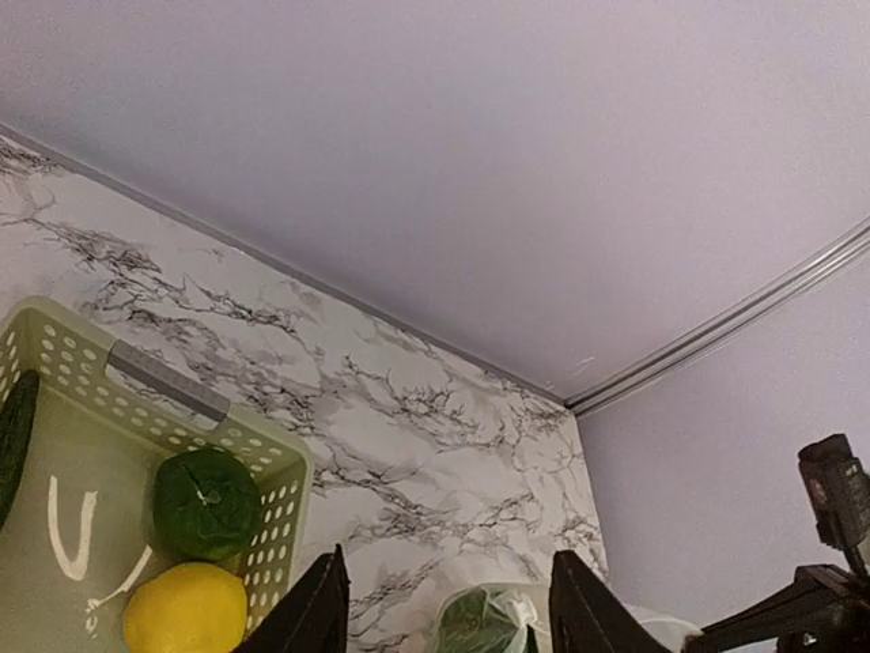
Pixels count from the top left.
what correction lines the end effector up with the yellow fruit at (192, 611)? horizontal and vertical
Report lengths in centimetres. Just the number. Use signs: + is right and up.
(-13.8, -13.0)

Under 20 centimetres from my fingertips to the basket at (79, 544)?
No

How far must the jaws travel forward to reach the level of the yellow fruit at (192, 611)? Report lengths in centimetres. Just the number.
5.1

